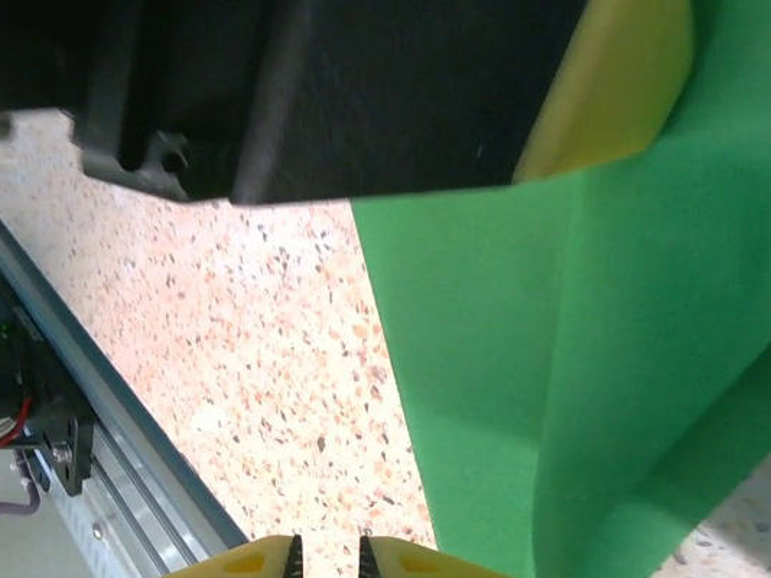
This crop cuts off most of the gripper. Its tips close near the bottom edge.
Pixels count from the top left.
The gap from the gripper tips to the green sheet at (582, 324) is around 66 mm.
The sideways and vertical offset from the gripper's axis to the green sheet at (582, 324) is 49 mm right and 29 mm up.
